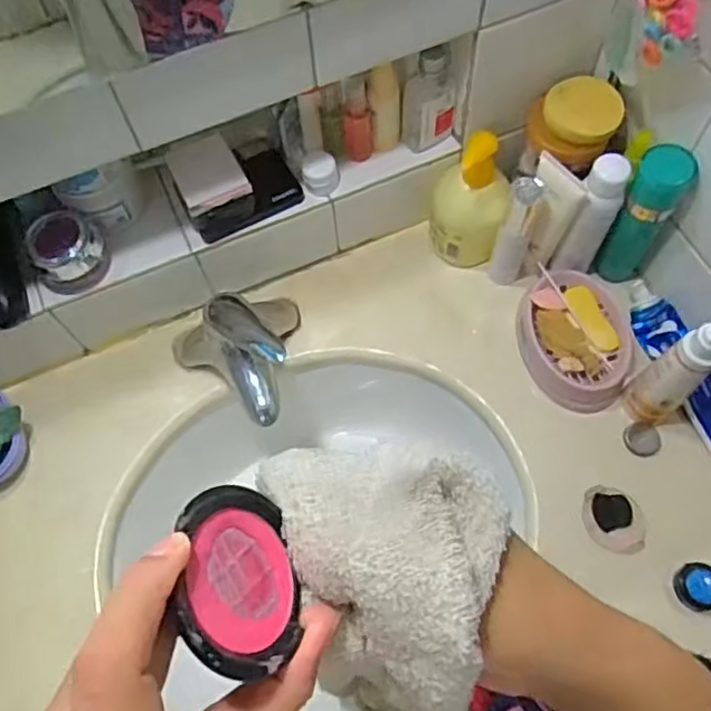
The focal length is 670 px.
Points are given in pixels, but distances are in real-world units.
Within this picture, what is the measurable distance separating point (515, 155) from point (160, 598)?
63.3 cm

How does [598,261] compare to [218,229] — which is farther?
[598,261]

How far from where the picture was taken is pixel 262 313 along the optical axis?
2.403 feet

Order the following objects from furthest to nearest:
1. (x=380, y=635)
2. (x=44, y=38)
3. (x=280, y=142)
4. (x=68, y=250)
1. (x=44, y=38)
2. (x=280, y=142)
3. (x=68, y=250)
4. (x=380, y=635)

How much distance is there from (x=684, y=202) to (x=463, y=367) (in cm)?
26.6

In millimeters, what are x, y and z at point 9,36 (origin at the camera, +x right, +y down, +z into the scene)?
(-467, -431, 900)

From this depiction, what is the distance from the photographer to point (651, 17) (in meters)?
0.512

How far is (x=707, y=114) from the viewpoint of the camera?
56.1cm

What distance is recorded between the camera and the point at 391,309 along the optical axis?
2.453 ft

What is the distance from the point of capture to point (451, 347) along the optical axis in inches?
28.72

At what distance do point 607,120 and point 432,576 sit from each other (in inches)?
21.56

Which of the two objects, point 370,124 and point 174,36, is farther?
point 174,36

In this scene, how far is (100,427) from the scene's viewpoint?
70.6cm

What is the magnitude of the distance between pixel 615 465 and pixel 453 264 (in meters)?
0.279

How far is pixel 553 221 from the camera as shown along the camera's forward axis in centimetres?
66.8

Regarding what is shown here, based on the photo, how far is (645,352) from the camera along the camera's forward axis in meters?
0.698

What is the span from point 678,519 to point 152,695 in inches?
22.85

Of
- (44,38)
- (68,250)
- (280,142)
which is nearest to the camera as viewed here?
(68,250)

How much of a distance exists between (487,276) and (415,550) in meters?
0.561

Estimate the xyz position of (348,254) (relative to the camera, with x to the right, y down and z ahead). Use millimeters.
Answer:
(-8, -117, 773)

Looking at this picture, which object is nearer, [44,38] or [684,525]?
[684,525]

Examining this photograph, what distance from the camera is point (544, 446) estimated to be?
0.670 meters

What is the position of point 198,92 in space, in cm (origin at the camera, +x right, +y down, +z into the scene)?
(-12.0, -20.2, 51.1)
